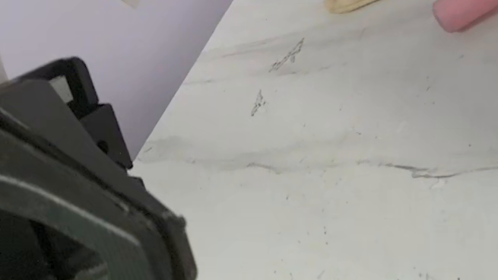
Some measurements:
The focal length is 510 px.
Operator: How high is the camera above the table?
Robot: about 30.5 cm
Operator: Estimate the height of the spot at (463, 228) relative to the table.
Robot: about 0.0 cm
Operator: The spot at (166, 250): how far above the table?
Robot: about 24.6 cm
